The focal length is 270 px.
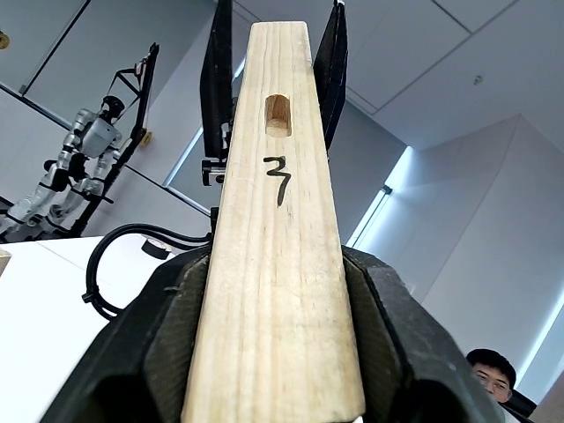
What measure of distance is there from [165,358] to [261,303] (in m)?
0.026

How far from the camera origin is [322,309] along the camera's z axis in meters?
0.073

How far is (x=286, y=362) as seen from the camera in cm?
6.6

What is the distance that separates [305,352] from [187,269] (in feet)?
0.126

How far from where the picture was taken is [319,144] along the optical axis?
0.111 meters

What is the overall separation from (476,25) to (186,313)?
6.393 ft

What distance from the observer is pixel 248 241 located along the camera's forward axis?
85 millimetres

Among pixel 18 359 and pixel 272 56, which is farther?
pixel 18 359

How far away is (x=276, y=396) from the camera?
0.063 metres

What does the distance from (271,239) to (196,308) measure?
0.030m

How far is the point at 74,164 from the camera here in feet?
5.583

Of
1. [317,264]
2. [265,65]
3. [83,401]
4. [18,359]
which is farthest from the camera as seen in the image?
[18,359]

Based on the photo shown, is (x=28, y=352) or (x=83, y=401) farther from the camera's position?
(x=28, y=352)

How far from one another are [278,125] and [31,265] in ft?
2.452

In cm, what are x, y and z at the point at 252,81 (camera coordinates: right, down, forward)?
(-1.5, -7.5, 13.5)

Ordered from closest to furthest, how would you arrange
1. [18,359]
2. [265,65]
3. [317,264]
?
[317,264] → [265,65] → [18,359]

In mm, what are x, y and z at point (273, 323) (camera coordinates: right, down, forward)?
(-2, 25, 71)

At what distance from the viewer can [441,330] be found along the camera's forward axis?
0.203ft

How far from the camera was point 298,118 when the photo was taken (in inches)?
4.82

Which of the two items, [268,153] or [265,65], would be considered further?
[265,65]

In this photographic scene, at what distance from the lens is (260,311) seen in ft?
0.237

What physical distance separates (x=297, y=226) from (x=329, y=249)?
0.044 ft

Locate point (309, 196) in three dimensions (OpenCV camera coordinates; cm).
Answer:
(1.0, -1.2, 9.6)
